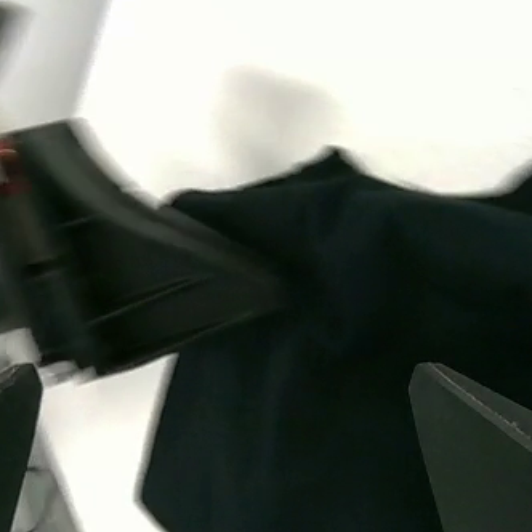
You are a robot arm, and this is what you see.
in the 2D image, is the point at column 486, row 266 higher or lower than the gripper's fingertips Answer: The point at column 486, row 266 is higher in the 2D image.
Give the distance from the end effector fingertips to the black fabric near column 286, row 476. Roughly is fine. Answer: Looks like 17 cm.
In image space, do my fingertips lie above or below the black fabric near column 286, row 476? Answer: The fingertips appear above the black fabric near column 286, row 476 in the photo.
